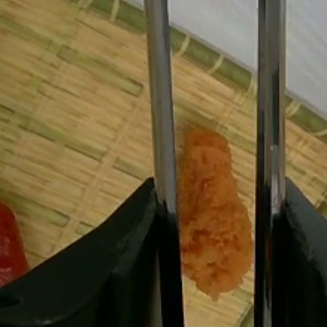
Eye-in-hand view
Does the gap between the lens and pixel column 251, row 21 exceed 100mm?
Yes.

Depth estimate for pixel column 154, row 279, please.
Approximately 126mm.

Depth estimate for pixel column 242, row 23, please.
Approximately 250mm.

How far off is pixel column 154, row 279 from pixel column 142, row 72?
Approximately 135mm.

